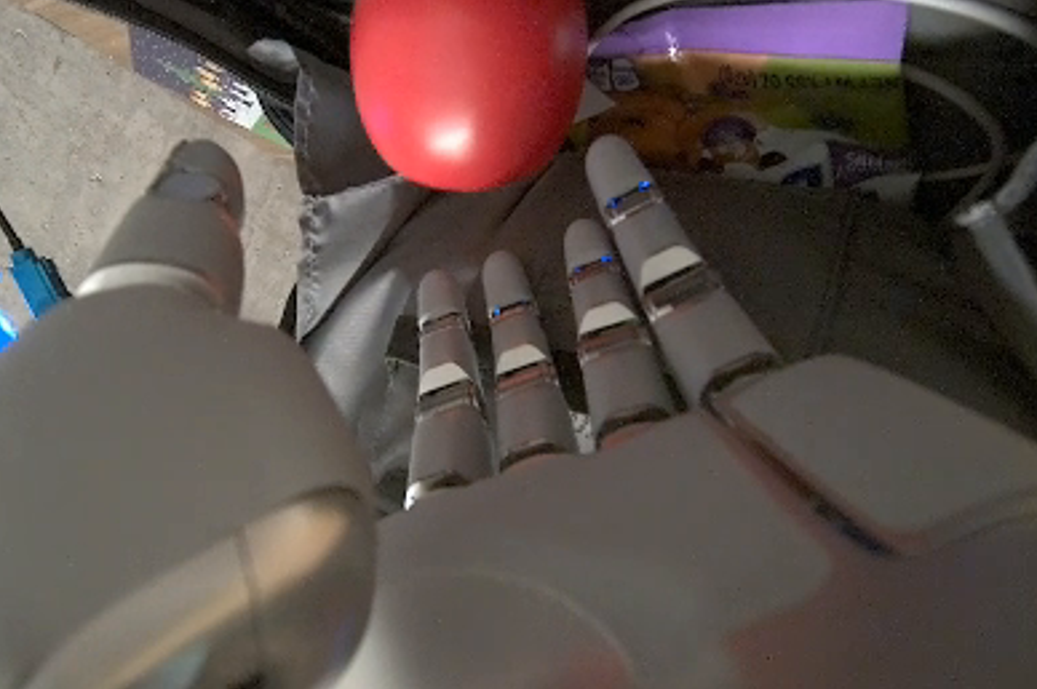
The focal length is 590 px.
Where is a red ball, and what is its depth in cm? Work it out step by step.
Position in the image: (471, 14)
Edge pixels: (351, 59), (585, 40)
Apparent size = √((585 − 351)² + (59 − 40)²) = 235 px
Actual size ≈ 6.9 cm
Distance = focal length × actual size ÷ apparent size = 590 × 6.9 ÷ 235 = 17.3 cm
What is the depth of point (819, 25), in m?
0.165
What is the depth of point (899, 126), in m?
0.188
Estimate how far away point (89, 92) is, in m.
0.739
